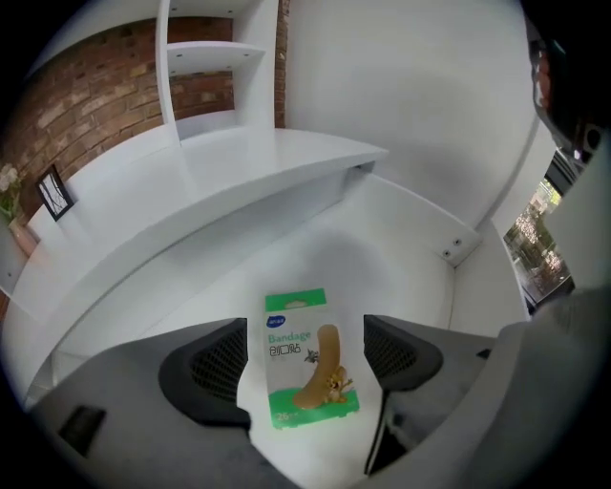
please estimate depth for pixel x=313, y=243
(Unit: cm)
25.0
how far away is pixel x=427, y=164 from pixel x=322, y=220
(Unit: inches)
19.6
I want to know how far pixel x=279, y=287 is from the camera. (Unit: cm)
19.1
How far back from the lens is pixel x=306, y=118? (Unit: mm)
599
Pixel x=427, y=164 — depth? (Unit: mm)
405
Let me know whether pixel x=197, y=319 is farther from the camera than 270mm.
No
